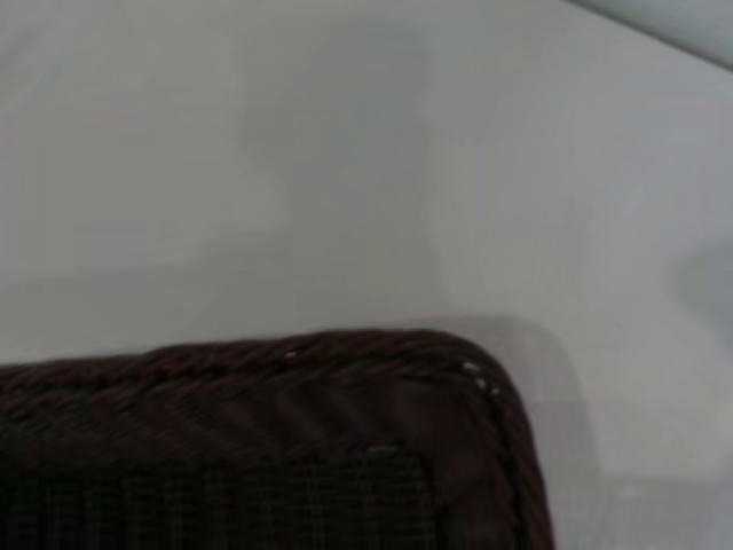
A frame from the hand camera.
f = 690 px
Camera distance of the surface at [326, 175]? 35.8 cm
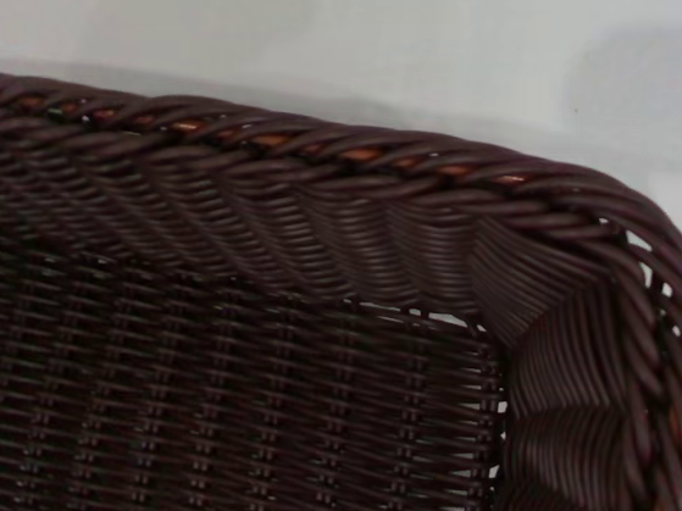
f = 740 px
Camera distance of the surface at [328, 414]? 23.3 cm
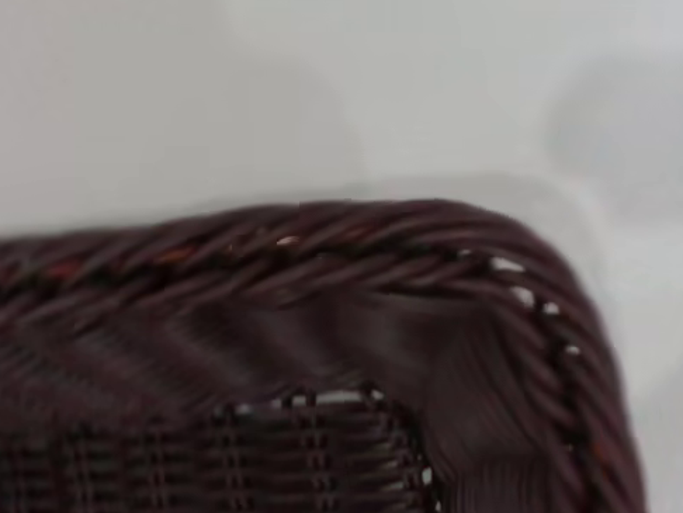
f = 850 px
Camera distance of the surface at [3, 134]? 28.6 cm
